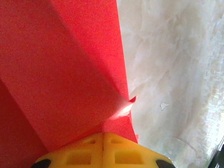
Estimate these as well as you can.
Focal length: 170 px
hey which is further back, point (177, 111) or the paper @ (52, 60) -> point (177, 111)
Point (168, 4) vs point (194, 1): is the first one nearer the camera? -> Yes.
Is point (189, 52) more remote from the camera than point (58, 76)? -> Yes.
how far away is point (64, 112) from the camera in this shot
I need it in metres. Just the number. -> 0.068
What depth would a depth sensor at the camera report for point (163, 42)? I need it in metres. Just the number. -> 0.128
